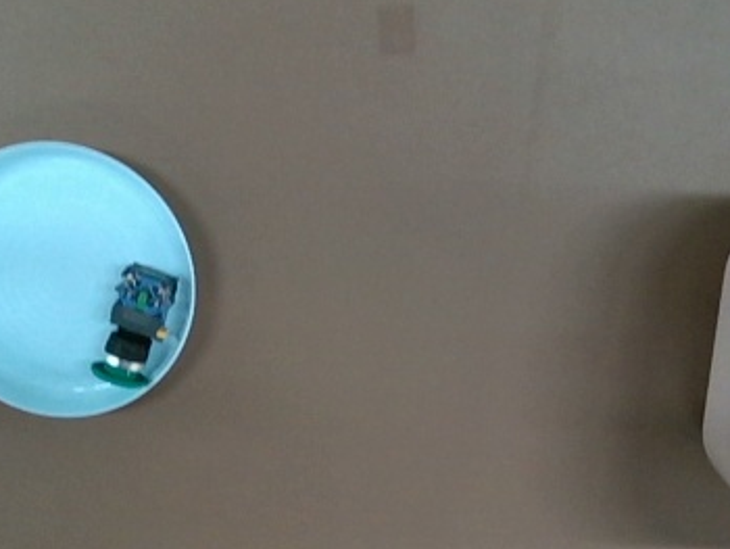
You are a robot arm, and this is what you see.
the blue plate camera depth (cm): 54
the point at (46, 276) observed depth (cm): 54
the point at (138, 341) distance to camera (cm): 53
